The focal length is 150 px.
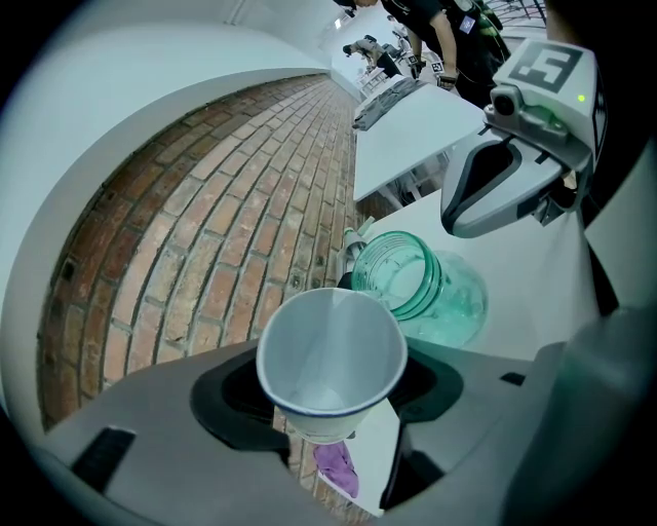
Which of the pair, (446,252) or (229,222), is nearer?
(446,252)

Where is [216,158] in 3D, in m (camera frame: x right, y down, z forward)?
(-0.317, -0.292, 0.339)

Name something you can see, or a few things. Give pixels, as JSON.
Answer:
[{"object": "jar", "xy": [420, 284]}, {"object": "cup", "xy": [331, 359]}]

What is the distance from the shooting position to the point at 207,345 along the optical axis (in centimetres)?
23.2

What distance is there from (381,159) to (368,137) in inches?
13.82

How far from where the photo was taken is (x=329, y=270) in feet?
1.583

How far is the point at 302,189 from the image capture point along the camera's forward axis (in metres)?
0.516

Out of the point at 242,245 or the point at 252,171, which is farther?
the point at 252,171

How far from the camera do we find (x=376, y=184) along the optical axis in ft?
1.836

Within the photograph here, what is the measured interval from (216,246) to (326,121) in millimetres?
1150

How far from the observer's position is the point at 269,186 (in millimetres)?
433

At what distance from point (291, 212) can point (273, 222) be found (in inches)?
2.93

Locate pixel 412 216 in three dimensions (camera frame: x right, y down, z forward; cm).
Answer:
(21.8, -11.5, 36.2)

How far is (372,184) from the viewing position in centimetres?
57.9

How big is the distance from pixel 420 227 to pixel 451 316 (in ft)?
0.878

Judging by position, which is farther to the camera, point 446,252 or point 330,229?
point 330,229

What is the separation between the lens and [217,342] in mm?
245

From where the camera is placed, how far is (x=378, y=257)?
13.0cm
